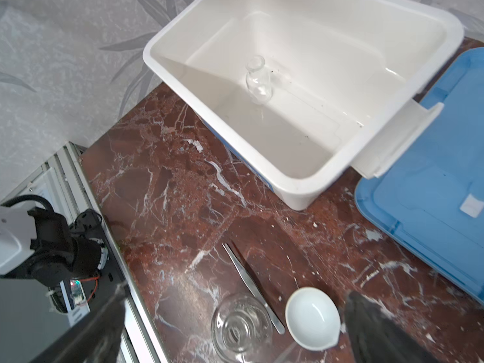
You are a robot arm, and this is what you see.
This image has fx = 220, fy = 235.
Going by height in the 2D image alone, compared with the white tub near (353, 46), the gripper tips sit lower.
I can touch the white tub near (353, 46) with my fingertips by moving 172 mm to the right, 100 mm up and 281 mm forward.
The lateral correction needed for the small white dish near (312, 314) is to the right.
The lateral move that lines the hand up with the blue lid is 314 mm to the right.
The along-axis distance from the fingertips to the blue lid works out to 186 mm.
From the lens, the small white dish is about 288 mm away.
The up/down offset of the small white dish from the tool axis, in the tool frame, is 194 mm down.
